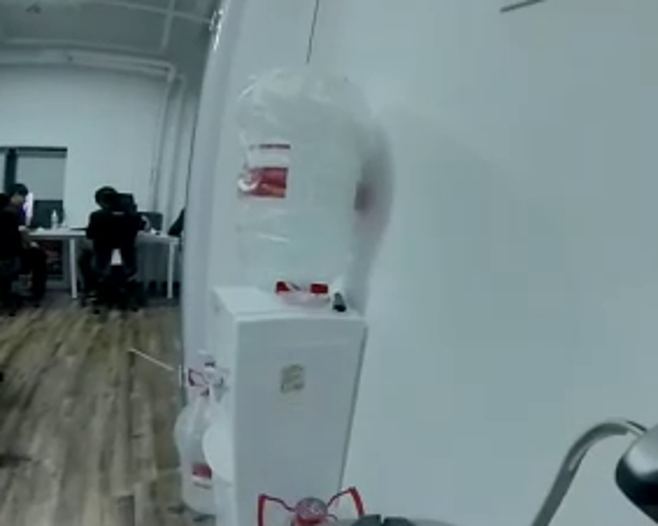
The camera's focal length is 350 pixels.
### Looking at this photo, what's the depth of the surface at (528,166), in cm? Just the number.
44.9

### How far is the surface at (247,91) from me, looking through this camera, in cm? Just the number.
67.7

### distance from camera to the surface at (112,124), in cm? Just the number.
409.0

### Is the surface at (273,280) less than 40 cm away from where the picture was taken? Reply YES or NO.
NO

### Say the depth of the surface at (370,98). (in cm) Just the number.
82.4

